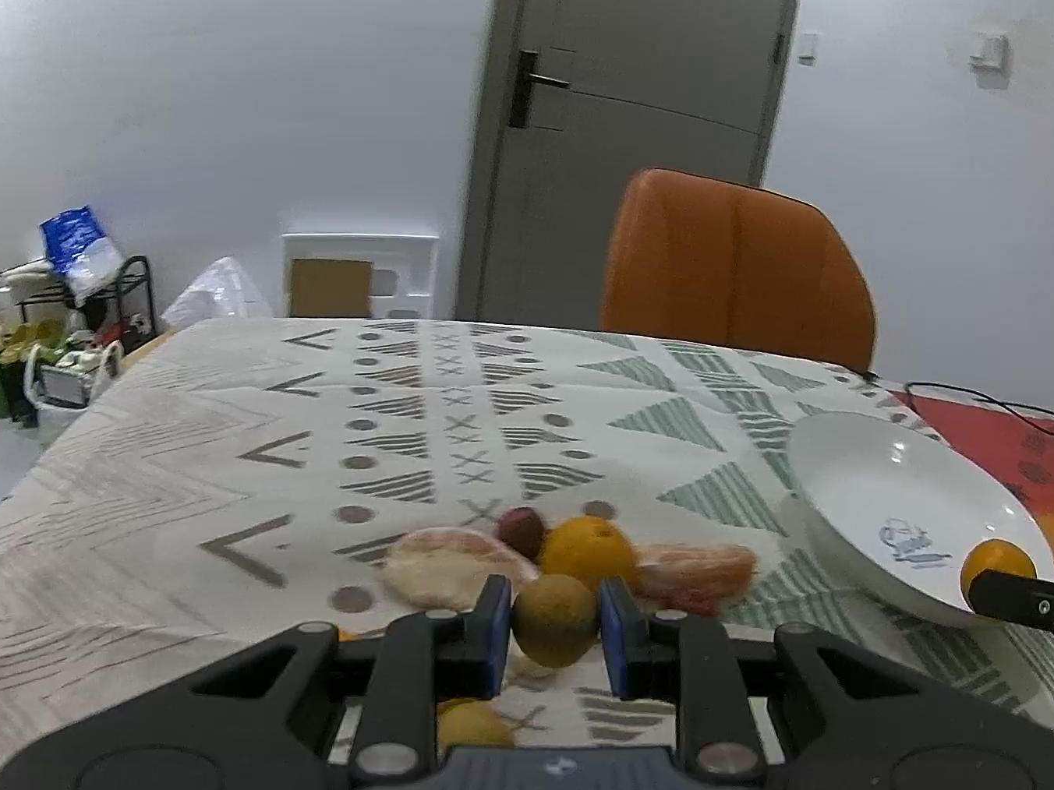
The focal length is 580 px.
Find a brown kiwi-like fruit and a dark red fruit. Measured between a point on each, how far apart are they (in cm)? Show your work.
Brown kiwi-like fruit: pixel (555, 618), depth ≈ 12.6 cm
Dark red fruit: pixel (521, 529), depth ≈ 26.2 cm
Difference across the image ≈ 1.7 cm
Depth difference = 26.2 − 12.6 = 13.6 cm
Distance = √(difference across the image² + depth difference²) = √(1.7² + 13.6²) = 13.7 cm
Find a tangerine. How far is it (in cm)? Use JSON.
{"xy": [995, 563], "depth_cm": 18.9}
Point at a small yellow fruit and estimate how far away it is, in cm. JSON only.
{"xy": [475, 721], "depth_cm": 17.3}
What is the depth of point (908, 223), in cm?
104.6
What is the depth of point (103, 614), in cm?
18.6
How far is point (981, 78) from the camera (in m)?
0.74
